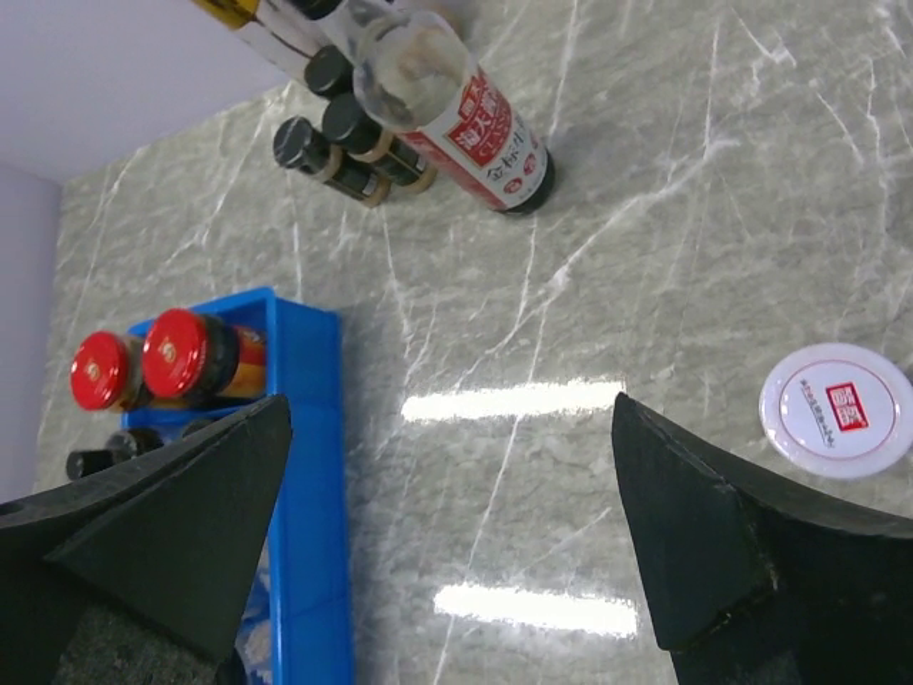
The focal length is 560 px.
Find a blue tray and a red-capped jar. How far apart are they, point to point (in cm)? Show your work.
Blue tray: pixel (308, 528), depth ≈ 43.7 cm
Red-capped jar: pixel (201, 360), depth ≈ 39.8 cm
Offset in the image plane ≈ 14.8 cm
Depth offset = 43.7 - 39.8 = 3.9 cm
Distance = sqrt(offset in the image plane^2 + depth offset^2) = sqrt(14.8^2 + 3.9^2) = 15.3 cm
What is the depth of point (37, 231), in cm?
78.6
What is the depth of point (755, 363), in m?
0.35
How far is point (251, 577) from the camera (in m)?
0.12
